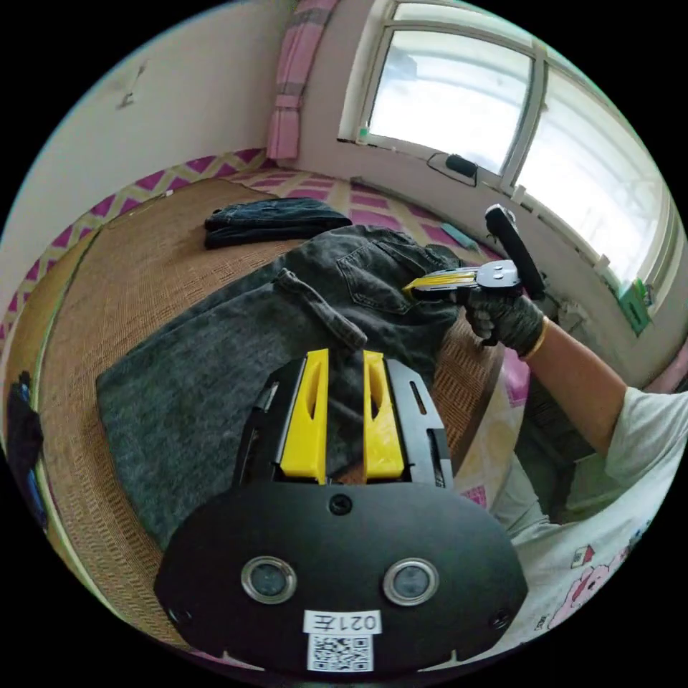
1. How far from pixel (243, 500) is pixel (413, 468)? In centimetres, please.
~5.5 cm
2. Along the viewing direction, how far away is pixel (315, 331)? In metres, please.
The camera is 0.239 m from pixel (315, 331).
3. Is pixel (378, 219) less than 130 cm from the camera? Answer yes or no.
Yes
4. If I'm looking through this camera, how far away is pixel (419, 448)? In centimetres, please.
Somewhere near 6.6 cm.
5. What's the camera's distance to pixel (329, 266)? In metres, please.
0.313 m, roughly.
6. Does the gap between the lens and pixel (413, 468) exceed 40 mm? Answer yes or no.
Yes
